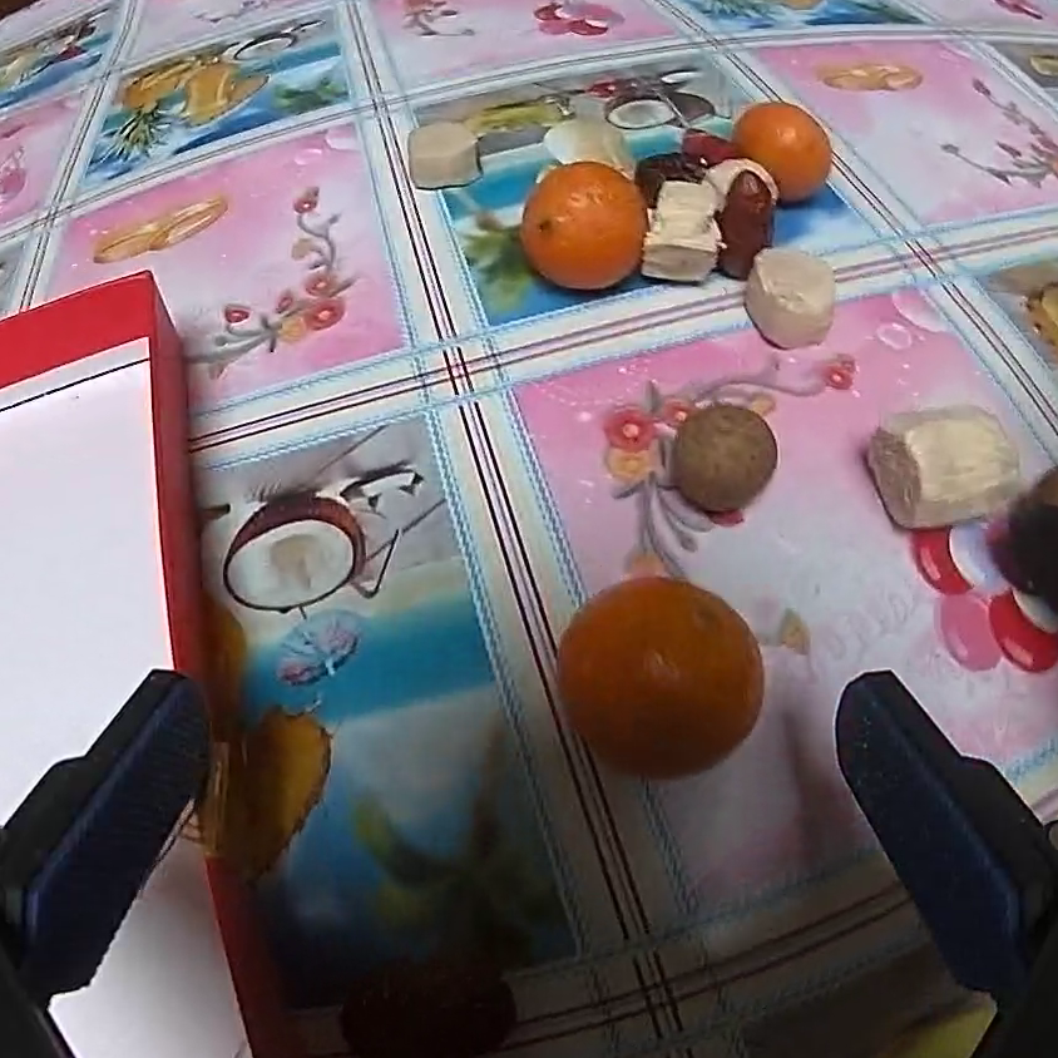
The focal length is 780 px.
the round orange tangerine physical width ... 1.3 inches
